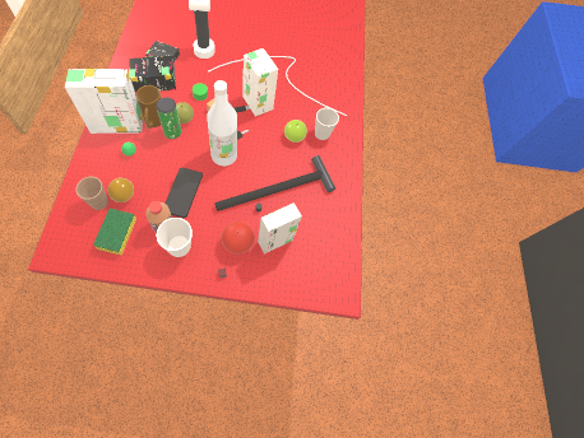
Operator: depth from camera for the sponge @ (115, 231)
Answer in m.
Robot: 1.004 m.
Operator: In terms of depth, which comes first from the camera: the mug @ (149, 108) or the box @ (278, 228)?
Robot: The box.
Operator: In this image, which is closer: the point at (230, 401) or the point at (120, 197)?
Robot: The point at (120, 197).
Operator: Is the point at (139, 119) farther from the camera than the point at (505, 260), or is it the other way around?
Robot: The point at (505, 260).
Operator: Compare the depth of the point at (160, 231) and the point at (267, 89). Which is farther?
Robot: The point at (267, 89).
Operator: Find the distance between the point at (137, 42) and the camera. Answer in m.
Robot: 1.291 m.
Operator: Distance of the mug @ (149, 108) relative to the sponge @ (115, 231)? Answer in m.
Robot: 0.355 m.
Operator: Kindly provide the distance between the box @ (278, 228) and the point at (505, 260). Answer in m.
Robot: 1.405 m.
